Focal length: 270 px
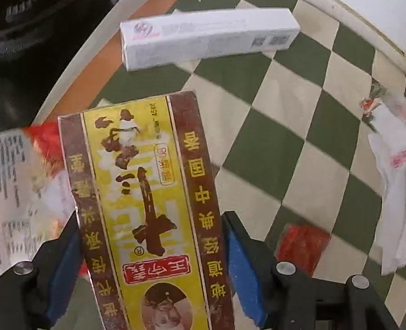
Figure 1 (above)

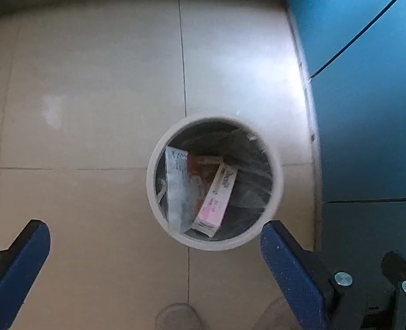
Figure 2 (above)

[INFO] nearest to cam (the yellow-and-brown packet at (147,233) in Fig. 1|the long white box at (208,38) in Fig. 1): the yellow-and-brown packet
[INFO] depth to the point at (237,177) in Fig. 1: 0.272 meters
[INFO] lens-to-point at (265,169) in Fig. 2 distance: 0.506 meters
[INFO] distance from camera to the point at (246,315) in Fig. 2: 0.695 meters
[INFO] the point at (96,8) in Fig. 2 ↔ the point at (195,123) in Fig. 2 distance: 0.616 meters
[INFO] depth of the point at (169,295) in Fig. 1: 0.100 meters
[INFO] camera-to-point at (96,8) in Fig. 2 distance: 0.729 meters
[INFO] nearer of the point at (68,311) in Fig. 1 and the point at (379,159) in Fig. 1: the point at (68,311) in Fig. 1
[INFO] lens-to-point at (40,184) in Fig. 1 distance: 0.226 meters
